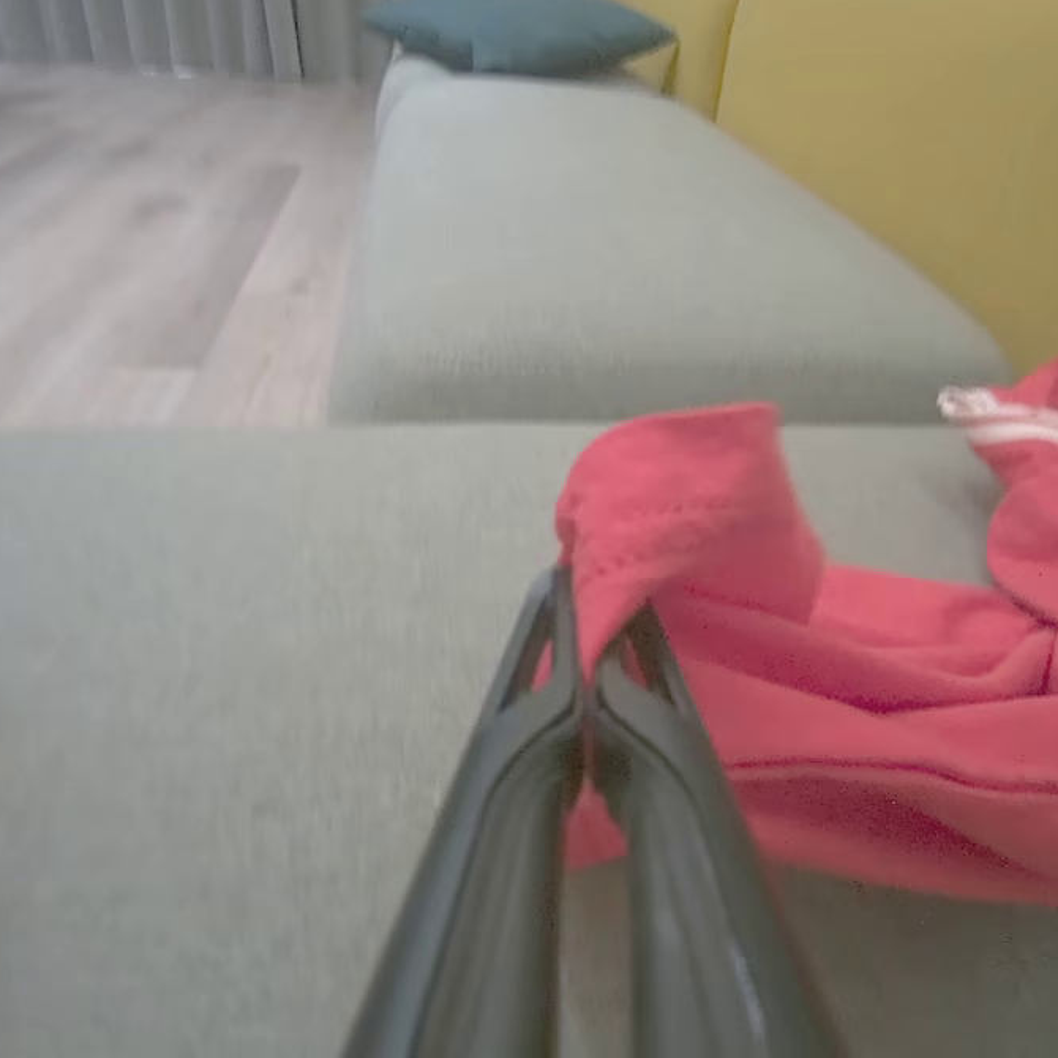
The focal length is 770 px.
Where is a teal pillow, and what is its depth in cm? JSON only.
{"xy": [523, 26], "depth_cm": 142.2}
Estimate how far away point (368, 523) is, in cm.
31.8
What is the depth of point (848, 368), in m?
0.60
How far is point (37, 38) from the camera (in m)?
2.94
